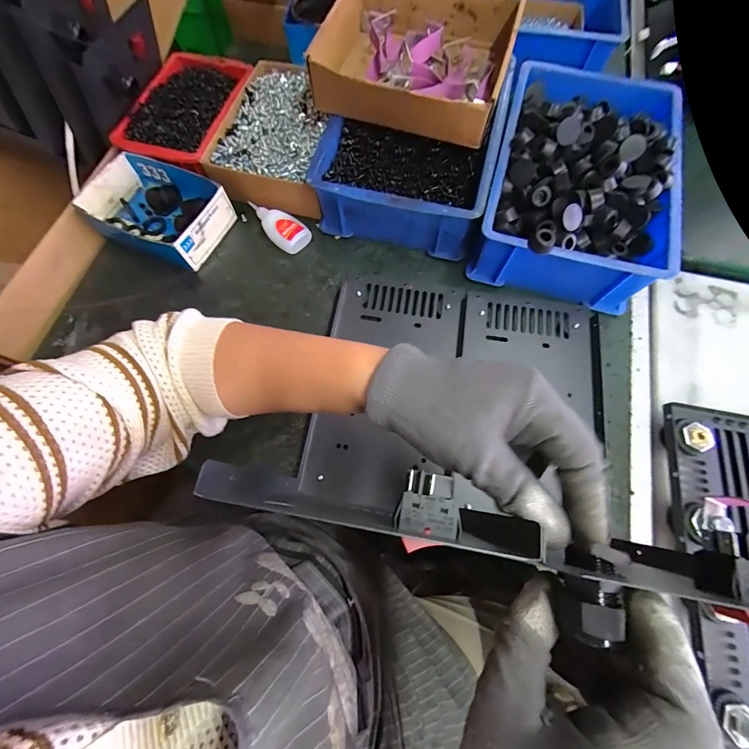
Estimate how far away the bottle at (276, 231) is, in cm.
44.9
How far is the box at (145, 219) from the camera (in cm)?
43.8
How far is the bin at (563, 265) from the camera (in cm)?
41.9
